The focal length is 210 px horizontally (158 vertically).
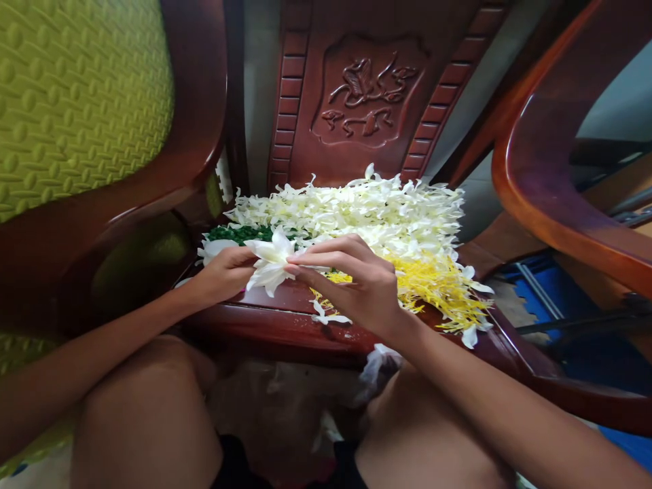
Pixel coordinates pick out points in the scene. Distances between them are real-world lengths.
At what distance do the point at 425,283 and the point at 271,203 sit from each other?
1.346 feet

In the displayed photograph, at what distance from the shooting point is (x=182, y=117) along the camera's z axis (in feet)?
1.35

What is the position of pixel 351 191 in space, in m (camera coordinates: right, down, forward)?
(0.059, -0.172, 0.556)

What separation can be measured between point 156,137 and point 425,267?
0.66m

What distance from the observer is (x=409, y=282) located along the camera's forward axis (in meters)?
0.44

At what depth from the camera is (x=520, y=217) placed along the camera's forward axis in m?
0.46

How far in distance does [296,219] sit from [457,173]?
1.486 ft

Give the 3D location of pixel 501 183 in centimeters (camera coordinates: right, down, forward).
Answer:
(33.9, -16.0, 51.1)

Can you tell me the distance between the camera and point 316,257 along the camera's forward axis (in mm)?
180

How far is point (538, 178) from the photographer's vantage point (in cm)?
49.8

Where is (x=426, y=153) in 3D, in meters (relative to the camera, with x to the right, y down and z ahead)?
(0.233, -0.292, 0.579)

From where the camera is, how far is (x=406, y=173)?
60.0 cm

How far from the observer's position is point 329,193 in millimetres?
558

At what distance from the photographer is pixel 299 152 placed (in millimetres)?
551

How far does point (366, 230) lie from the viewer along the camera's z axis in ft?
1.83
